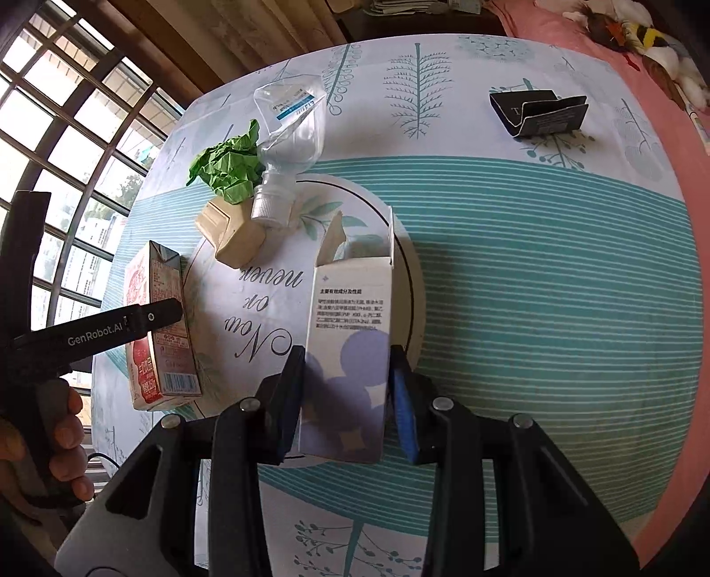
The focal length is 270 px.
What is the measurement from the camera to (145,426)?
0.187 metres

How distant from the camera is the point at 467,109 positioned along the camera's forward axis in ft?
0.525

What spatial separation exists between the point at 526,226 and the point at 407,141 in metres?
0.098

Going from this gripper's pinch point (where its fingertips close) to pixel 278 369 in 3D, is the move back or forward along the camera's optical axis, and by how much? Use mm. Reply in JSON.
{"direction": "forward", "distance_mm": 24}

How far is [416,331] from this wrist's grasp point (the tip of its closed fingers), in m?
0.035

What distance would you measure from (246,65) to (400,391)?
2.891 ft

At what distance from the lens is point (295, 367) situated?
3.93 inches

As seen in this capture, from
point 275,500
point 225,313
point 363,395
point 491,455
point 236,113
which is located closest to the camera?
point 491,455

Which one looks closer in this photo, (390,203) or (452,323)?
(452,323)

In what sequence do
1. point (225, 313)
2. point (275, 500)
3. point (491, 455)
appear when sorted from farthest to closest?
1. point (225, 313)
2. point (275, 500)
3. point (491, 455)

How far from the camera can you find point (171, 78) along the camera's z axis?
1.514 ft

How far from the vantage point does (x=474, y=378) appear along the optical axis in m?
0.116

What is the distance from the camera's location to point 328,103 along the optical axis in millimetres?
213

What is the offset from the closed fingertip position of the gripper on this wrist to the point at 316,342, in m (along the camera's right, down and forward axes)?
(-0.014, -0.010, -0.021)

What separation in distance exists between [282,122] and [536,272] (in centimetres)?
19.2

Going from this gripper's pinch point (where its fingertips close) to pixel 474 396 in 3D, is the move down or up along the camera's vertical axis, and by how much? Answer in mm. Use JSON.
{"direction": "down", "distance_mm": 21}

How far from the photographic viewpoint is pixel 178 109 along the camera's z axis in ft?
1.867

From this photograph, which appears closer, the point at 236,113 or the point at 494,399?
the point at 494,399

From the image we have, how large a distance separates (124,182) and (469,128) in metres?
0.728

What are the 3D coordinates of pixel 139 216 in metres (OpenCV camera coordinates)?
(-0.294, -0.087, 0.298)

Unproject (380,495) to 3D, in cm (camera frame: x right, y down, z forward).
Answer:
(1.8, 11.6, 11.1)

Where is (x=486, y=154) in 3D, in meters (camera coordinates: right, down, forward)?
(0.089, -0.079, 0.146)

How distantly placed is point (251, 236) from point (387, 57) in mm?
226

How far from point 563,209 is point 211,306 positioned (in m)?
0.246

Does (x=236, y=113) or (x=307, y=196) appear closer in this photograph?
(x=307, y=196)

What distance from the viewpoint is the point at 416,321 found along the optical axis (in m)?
0.134

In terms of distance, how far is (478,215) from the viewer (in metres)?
0.138
